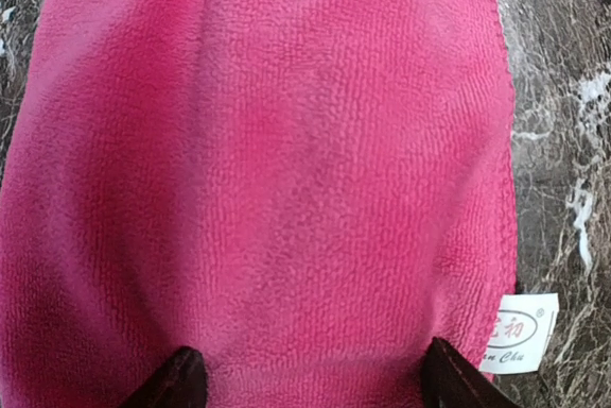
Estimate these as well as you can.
How far in front of the tool tip does the pink towel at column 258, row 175 sit along the approach axis, ignoring sideways offset? Report lengths in cm. Reply in plain English. Only counting the approach direction, the pink towel is forward of the fingertip plane by 1.7 centimetres.
How far does the small white tag sit to either side of the jaws? Report lengths in cm. Reply in plain English. I need to move sideways to line up with the small white tag, and the move is 6.6 centimetres right.
Move the jaws to point at the pink towel: how far each way? Report lengths in cm. Reply in plain English. Relative to where the gripper currently aims, the pink towel lies 1.4 centimetres left and 5.0 centimetres up.
